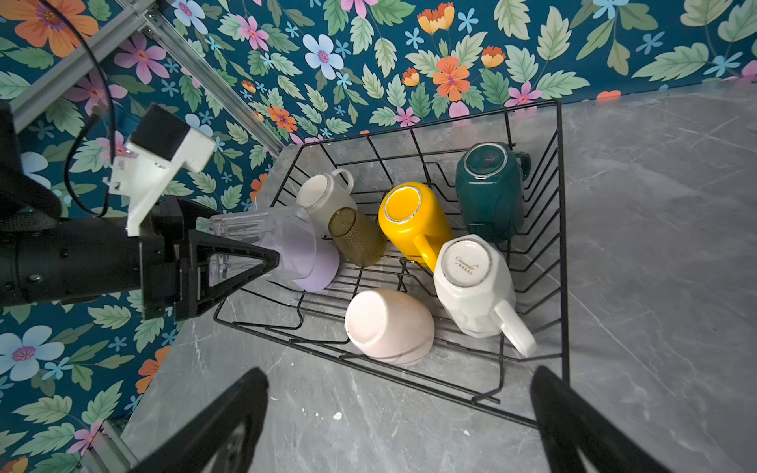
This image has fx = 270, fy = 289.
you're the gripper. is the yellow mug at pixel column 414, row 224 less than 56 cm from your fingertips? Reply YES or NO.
YES
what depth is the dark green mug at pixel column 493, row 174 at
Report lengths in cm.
27.8
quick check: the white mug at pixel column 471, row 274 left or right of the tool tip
right
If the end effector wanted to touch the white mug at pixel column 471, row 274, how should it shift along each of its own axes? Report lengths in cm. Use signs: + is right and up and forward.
[7.1, -5.3, 13.6]
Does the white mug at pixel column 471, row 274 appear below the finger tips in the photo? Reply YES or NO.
NO
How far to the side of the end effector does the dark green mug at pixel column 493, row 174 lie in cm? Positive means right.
10.4
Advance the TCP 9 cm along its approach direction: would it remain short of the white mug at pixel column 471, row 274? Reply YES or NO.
YES
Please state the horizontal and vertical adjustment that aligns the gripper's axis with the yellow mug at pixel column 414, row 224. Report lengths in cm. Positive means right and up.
[2.6, -4.5]
